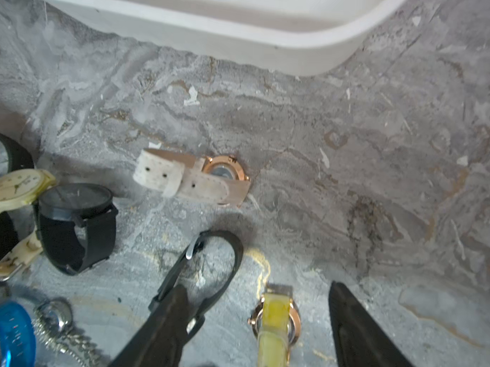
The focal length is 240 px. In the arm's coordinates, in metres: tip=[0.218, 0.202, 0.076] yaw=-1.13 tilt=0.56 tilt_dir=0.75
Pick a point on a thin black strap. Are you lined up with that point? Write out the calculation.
Thin black strap: pixel (237, 249)
Going straight down, the gripper lands at: (281, 250)
Error right in the picture ≈ -0.027 m
Error up in the picture ≈ 0.004 m
Picture right, in the arm's axes = (cos(yaw), sin(yaw)) = (cos(-1.13), sin(-1.13)) = (0.427, -0.904)
Picture up, in the arm's axes = (-sin(yaw), cos(yaw)) = (0.904, 0.427)
Move = error right * picture right + error up * picture up = -0.027 * (0.427, -0.904) + 0.004 * (0.904, 0.427) = (-0.008, 0.026) m
Target = tip + move = (0.218, 0.202) + (-0.008, 0.026) = (0.210, 0.228) m
Length of the move = sqrt((-0.008)^2 + 0.026^2) = 0.027 m
Lined up (within 0.02 m)? 0.027 >= 0.02, so no
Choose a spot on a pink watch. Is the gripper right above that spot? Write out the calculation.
Pink watch: pixel (192, 176)
Going straight down, the gripper lands at: (281, 250)
Error right in the picture ≈ -0.037 m
Error up in the picture ≈ 0.046 m
Picture right, in the arm's axes = (cos(yaw), sin(yaw)) = (cos(-1.13), sin(-1.13)) = (0.427, -0.904)
Picture up, in the arm's axes = (-sin(yaw), cos(yaw)) = (0.904, 0.427)
Move = error right * picture right + error up * picture up = -0.037 * (0.427, -0.904) + 0.046 * (0.904, 0.427) = (0.026, 0.053) m
Target = tip + move = (0.218, 0.202) + (0.026, 0.053) = (0.244, 0.255) m
Length of the move = sqrt(0.026^2 + 0.053^2) = 0.059 m
Lined up (within 0.02 m)? 0.059 >= 0.02, so no
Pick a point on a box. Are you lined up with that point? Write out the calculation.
Box: pixel (192, 29)
Going straight down, the gripper lands at: (281, 250)
Error right in the picture ≈ -0.032 m
Error up in the picture ≈ 0.107 m
Picture right, in the arm's axes = (cos(yaw), sin(yaw)) = (cos(-1.13), sin(-1.13)) = (0.427, -0.904)
Picture up, in the arm's axes = (-sin(yaw), cos(yaw)) = (0.904, 0.427)
Move = error right * picture right + error up * picture up = -0.032 * (0.427, -0.904) + 0.107 * (0.904, 0.427) = (0.083, 0.075) m
Target = tip + move = (0.218, 0.202) + (0.083, 0.075) = (0.301, 0.277) m
Length of the move = sqrt(0.083^2 + 0.075^2) = 0.112 m
Lined up (within 0.02 m)? 0.112 >= 0.02, so no
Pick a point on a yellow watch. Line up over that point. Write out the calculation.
Yellow watch: pixel (276, 320)
Going straight down, the gripper lands at: (281, 250)
Error right in the picture ≈ -0.001 m
Error up in the picture ≈ -0.033 m
Picture right, in the arm's axes = (cos(yaw), sin(yaw)) = (cos(-1.13), sin(-1.13)) = (0.427, -0.904)
Picture up, in the arm's axes = (-sin(yaw), cos(yaw)) = (0.904, 0.427)
Move = error right * picture right + error up * picture up = -0.001 * (0.427, -0.904) + (-0.033) * (0.904, 0.427) = (-0.030, -0.013) m
Target = tip + move = (0.218, 0.202) + (-0.030, -0.013) = (0.188, 0.189) m
Length of the move = sqrt((-0.030)^2 + (-0.013)^2) = 0.033 m
Lined up before moving (within 0.02 m)? 0.033 >= 0.02, so no
